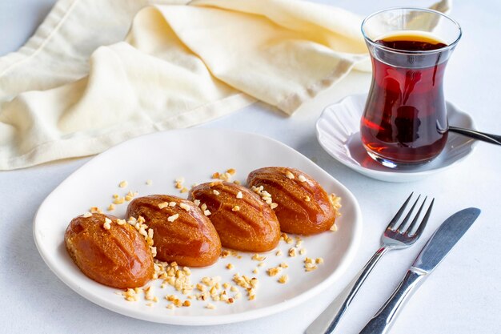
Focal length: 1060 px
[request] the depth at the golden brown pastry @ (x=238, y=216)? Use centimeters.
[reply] 59 cm.
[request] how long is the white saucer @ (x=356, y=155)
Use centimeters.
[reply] 10 cm.
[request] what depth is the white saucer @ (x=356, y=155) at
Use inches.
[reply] 26 in.
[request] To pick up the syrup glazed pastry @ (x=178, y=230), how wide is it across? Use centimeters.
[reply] 4 cm.
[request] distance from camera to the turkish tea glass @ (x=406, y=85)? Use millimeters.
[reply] 635 mm.
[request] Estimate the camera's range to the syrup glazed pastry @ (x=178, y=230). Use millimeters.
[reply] 579 mm.
